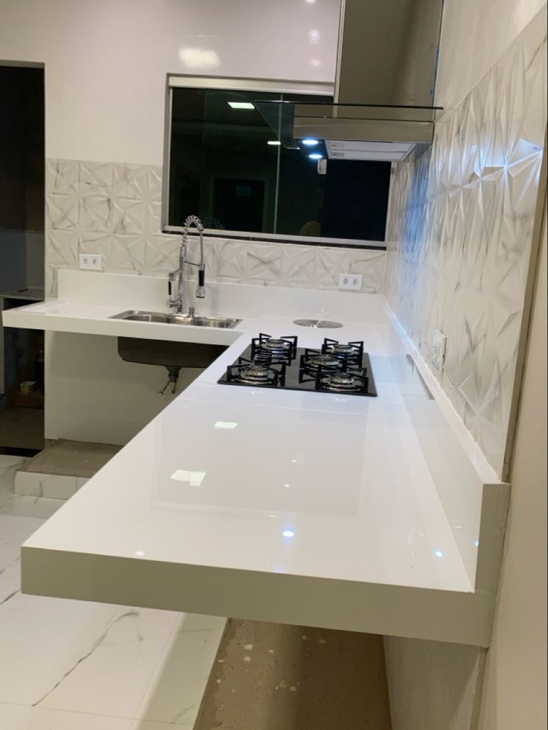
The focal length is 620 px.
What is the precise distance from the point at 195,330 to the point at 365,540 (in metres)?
1.88

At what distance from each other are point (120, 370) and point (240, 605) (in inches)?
102

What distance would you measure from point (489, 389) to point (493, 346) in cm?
6

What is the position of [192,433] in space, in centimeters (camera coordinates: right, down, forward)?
(-17, 14, 128)

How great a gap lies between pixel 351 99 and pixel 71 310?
5.56 feet

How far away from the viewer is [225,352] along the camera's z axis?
82.4 inches

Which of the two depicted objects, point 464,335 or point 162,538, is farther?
point 464,335

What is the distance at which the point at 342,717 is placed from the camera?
159cm

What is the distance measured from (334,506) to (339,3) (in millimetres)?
2616

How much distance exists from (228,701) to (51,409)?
2.07 m

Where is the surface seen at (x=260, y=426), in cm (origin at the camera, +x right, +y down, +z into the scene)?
(-3, 13, 136)

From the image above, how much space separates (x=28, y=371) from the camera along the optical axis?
14.4 feet

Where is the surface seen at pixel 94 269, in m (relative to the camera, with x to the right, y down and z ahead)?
(-0.91, -0.48, 3.16)

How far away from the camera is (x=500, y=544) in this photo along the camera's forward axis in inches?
30.1

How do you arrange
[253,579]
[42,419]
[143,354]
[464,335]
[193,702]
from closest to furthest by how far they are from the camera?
[253,579] < [464,335] < [193,702] < [143,354] < [42,419]

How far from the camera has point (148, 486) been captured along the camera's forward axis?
1009mm

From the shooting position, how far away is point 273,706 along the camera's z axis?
63.6 inches

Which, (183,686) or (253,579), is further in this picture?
(183,686)

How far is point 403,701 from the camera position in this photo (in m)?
1.41

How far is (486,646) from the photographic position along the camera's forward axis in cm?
79

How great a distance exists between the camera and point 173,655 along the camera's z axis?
6.14ft

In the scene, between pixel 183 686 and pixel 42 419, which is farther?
pixel 42 419

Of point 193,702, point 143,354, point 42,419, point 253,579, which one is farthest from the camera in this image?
point 42,419
